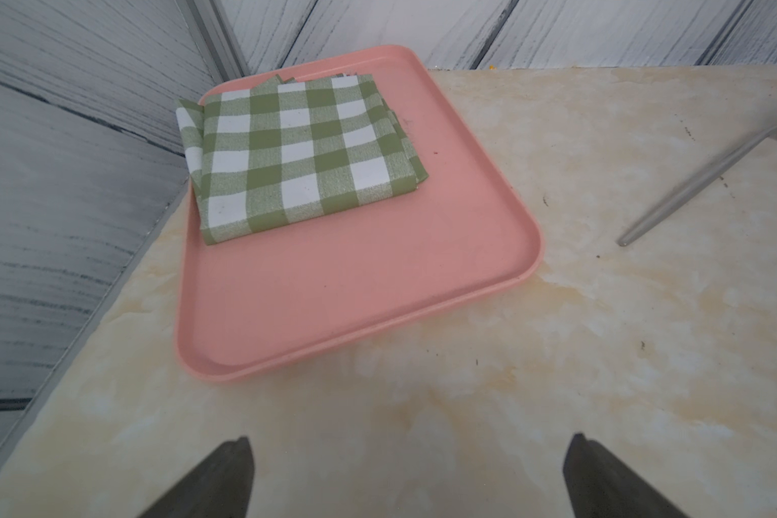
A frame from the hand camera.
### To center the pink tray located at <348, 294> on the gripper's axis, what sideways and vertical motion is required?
2.8 centimeters left, 2.3 centimeters down

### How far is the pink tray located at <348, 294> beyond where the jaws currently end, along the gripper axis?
10.7 centimeters

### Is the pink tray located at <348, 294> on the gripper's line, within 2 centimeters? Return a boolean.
False

